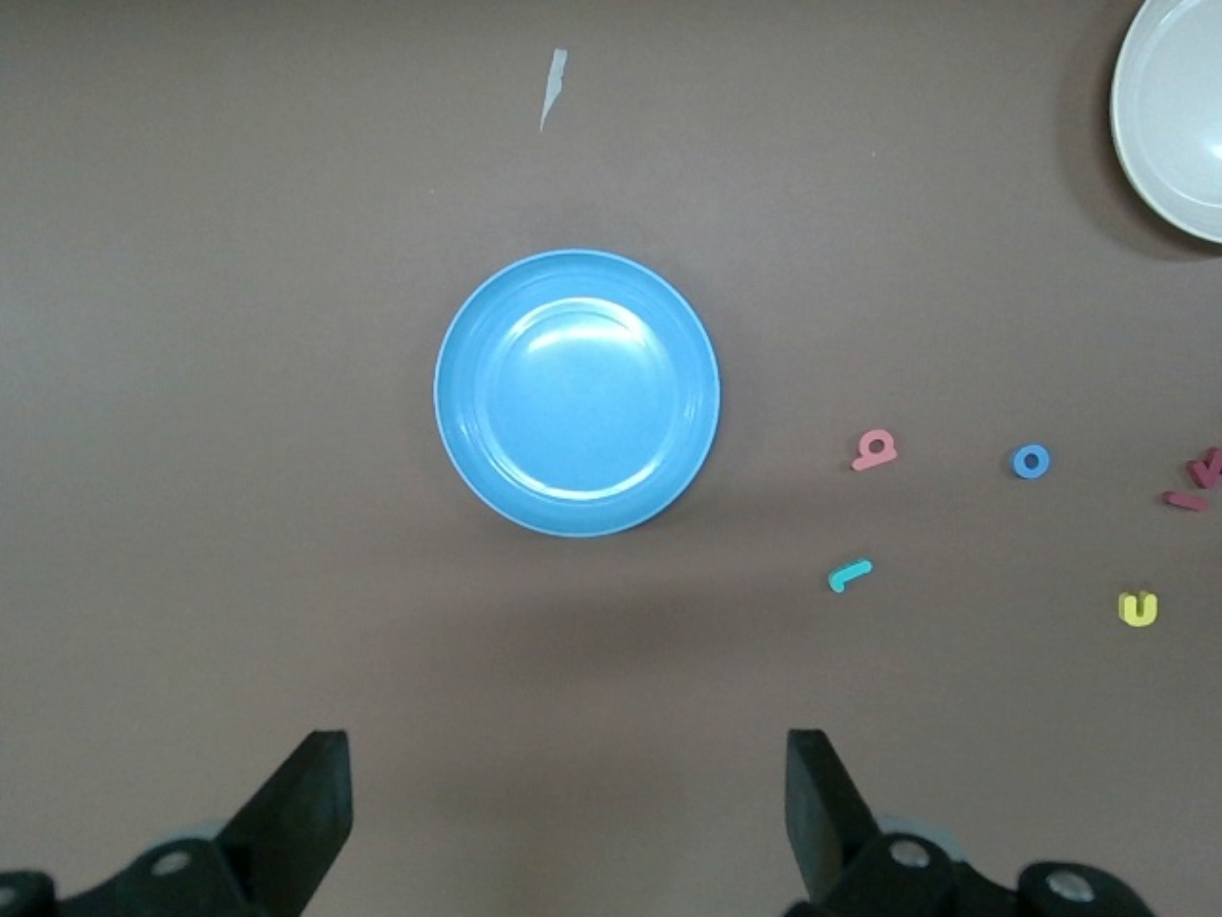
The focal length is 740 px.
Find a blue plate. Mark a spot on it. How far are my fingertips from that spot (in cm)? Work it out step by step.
Where the fingertips would meet: at (570, 746), depth ≈ 16.4 cm
Blue plate: at (577, 392), depth ≈ 52.9 cm
Ahead = object depth − fingertip depth = 52.9 − 16.4 = 36.5 cm
Right of the fingertips ≈ -1.8 cm
Down from the fingertips ≈ -11.5 cm
Distance = √(ahead² + right² + down²) = √(36.5² + (-1.8)² + (-11.5)²) = 38.3 cm
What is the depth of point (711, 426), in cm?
50.8
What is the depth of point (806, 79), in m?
0.50
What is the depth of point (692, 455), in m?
0.52
